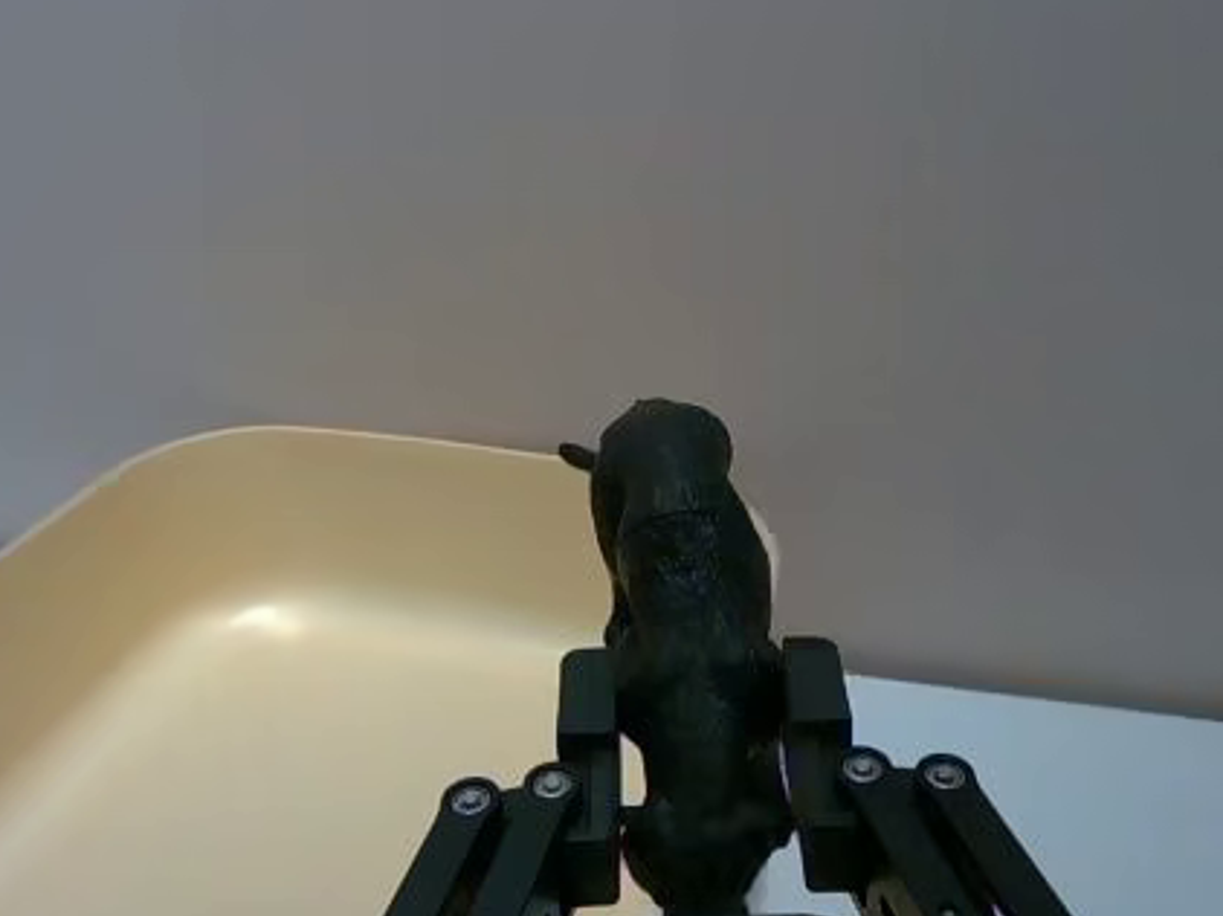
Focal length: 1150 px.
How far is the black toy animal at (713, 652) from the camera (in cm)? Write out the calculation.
True size ~ 2.3 cm
Opposite edges: (615, 668), (772, 643)
Size in the image = sqrt((772 - 615)**2 + (668 - 643)**2) = 159 px
Distance = focal length * true size / size in the image = 1150 * 2.3 / 159 = 16.6 cm
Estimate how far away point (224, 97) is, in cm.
35.9
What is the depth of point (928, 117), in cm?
31.7
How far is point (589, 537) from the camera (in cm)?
40.8
